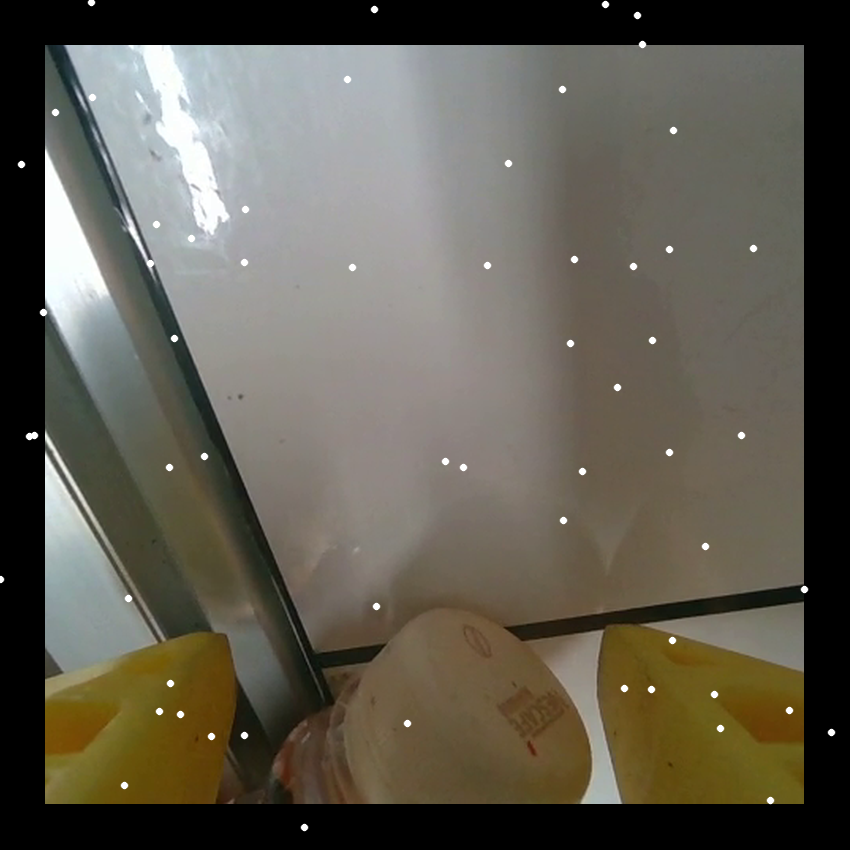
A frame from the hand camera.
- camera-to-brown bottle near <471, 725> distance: 3.1 inches.
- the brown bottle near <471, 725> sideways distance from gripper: Right: 0.3 inches.
